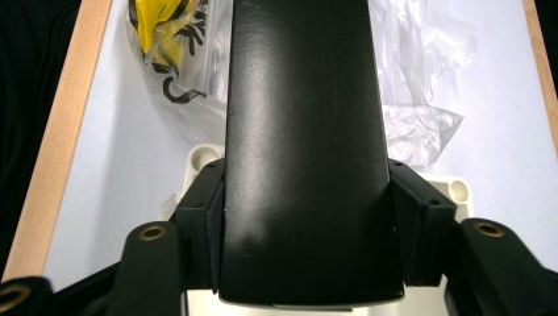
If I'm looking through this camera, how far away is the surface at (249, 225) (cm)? Depth: 8.1 cm.
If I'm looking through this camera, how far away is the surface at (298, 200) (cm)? Depth: 8.3 cm.
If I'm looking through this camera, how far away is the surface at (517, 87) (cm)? Depth: 35.7 cm.
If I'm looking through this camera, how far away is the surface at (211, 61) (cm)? Depth: 22.7 cm.
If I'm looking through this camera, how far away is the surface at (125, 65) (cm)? Depth: 24.5 cm.
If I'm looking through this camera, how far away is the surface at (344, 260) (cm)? Depth: 7.8 cm.
